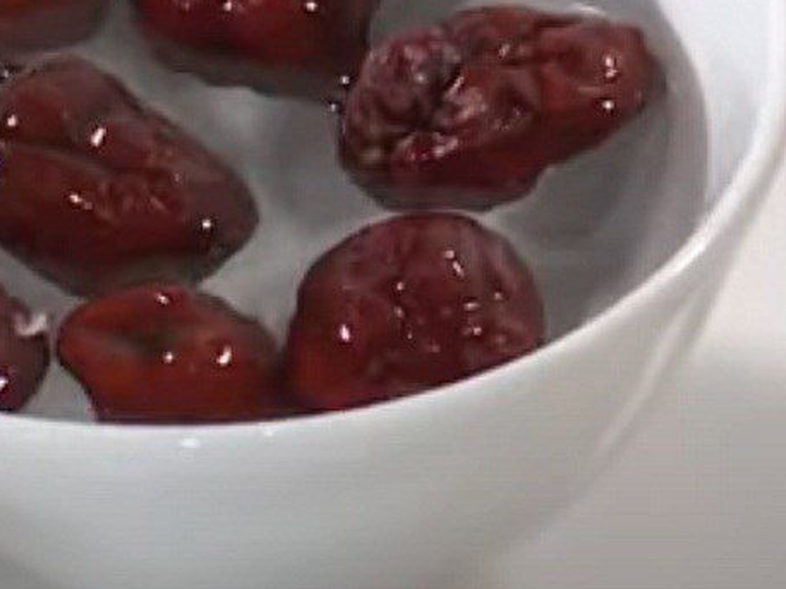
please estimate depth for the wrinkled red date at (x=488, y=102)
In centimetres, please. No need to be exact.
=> 42 centimetres.
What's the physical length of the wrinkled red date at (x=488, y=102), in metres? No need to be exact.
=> 0.03 metres.
